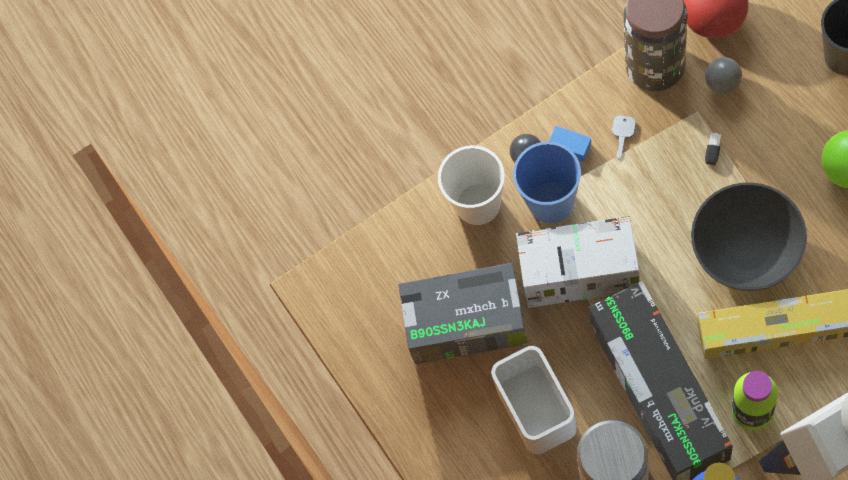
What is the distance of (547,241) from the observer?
2082 mm

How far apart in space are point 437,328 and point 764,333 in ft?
1.169

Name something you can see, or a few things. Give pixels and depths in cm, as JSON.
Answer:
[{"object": "key", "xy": [623, 130], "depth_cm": 219.3}, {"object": "bin", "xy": [534, 400], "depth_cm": 209.9}]

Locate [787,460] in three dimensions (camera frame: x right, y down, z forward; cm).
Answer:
(33.9, 20.6, 176.4)

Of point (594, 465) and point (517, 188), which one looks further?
point (517, 188)

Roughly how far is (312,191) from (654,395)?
0.986 metres

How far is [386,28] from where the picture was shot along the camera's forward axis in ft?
9.702

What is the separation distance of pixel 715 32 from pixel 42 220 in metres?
1.198

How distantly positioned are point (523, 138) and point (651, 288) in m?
0.226

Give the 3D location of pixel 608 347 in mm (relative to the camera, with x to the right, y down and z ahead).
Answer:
(200, 117, 2051)

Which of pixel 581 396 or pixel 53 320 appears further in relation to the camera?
pixel 53 320

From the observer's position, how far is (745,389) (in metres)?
1.971

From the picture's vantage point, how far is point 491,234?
217.5 cm

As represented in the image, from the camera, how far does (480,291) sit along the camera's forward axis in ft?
6.849

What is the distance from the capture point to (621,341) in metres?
2.041

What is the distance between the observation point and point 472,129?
2882 mm

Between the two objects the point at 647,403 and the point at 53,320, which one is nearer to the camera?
the point at 647,403

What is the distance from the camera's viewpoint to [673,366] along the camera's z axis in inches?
79.71
